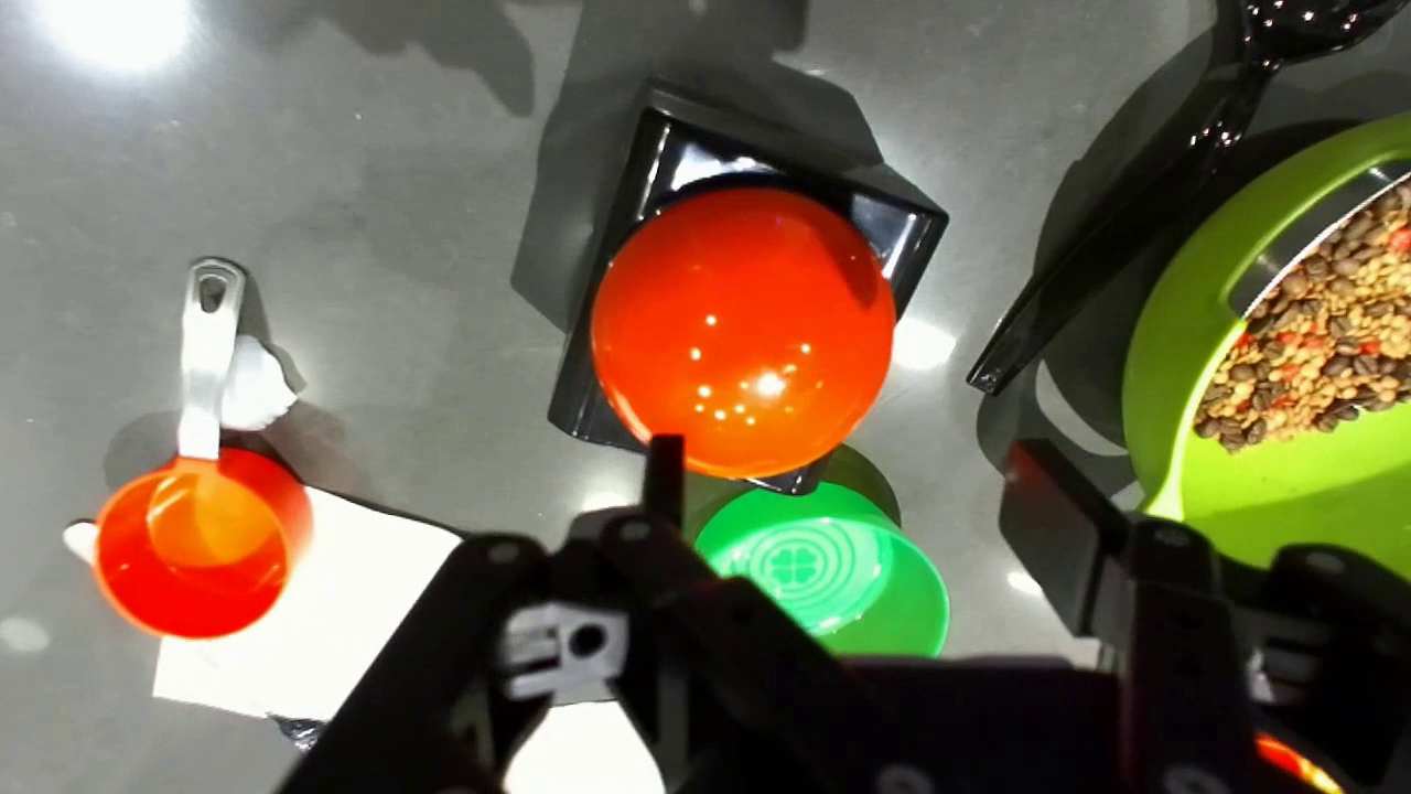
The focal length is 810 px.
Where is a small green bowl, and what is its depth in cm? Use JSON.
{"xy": [816, 544], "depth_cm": 37.9}
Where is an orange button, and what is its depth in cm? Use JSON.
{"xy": [742, 307], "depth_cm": 20.7}
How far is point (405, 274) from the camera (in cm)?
32.0
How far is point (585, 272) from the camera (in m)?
0.32
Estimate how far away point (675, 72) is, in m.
0.29
